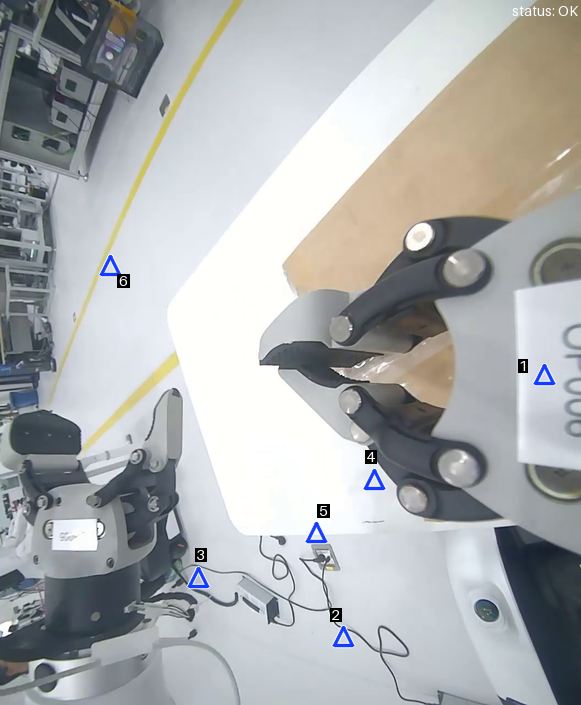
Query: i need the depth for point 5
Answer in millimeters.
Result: 461 mm
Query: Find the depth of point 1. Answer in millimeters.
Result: 46 mm
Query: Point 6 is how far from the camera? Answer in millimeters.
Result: 2424 mm
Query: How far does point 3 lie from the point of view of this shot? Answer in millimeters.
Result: 2028 mm
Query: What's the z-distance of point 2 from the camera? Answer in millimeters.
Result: 1217 mm
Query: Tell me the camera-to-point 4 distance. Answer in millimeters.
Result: 384 mm
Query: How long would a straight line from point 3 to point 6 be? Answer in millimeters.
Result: 2819 mm
